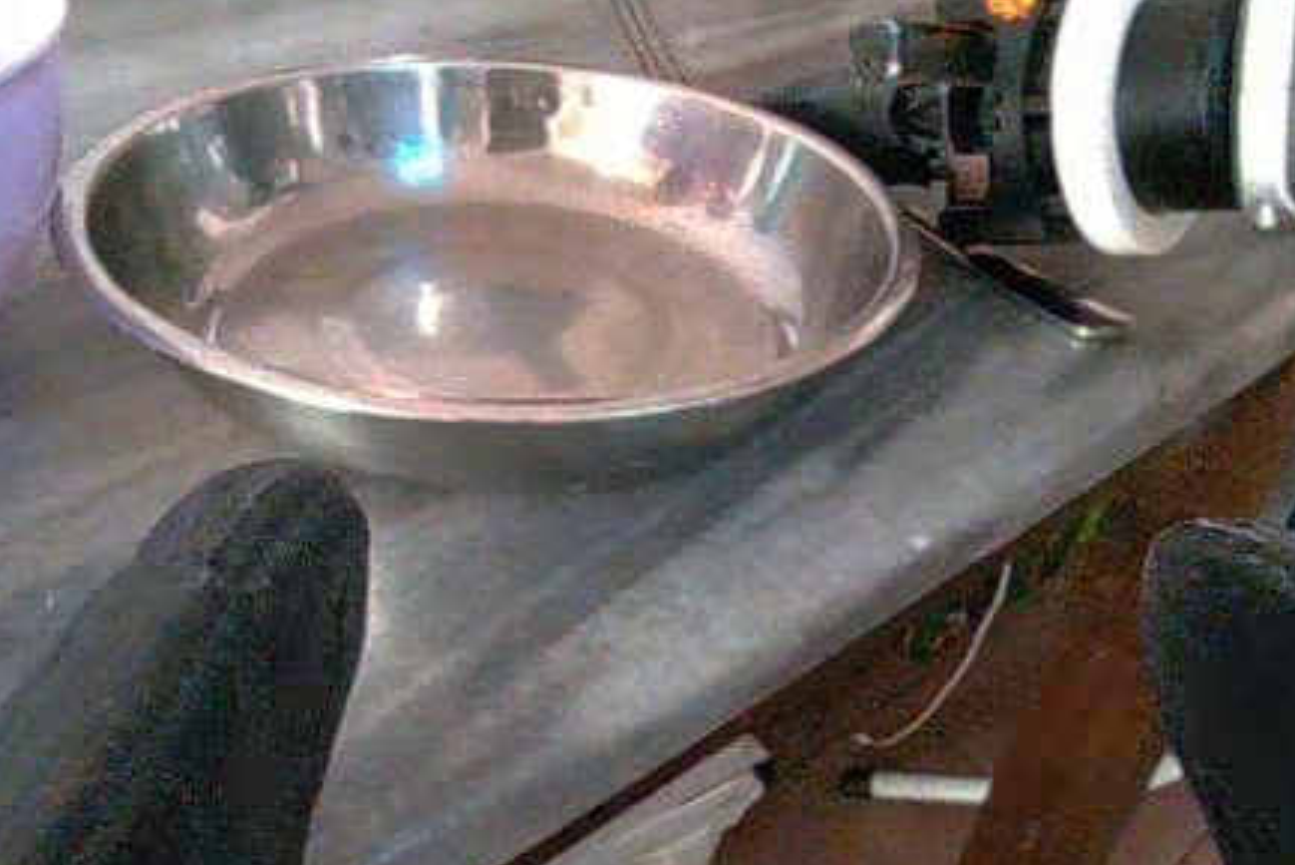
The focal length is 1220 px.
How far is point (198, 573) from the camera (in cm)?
7.6
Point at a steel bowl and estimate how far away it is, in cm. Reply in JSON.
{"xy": [450, 273], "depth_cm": 26.0}
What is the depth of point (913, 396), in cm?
25.1
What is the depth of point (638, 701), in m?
0.18
